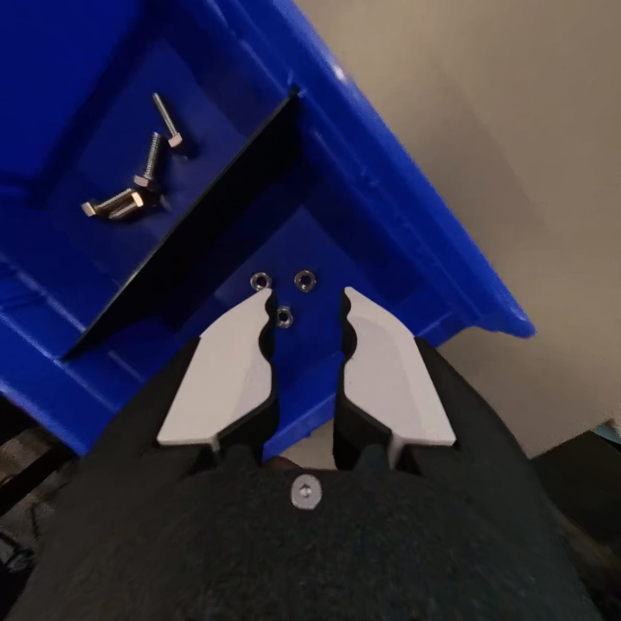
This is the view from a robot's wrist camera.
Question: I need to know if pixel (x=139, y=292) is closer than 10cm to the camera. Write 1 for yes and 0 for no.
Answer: 0

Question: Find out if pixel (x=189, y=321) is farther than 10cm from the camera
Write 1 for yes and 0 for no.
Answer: 1

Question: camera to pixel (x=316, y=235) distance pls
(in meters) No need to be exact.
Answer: Around 0.20m.

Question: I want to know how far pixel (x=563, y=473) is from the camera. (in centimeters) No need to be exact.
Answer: About 28cm from the camera.

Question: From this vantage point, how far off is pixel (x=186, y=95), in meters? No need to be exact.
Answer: About 0.18m from the camera.

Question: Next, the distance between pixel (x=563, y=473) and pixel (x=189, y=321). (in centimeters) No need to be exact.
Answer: Straight line: 42cm.

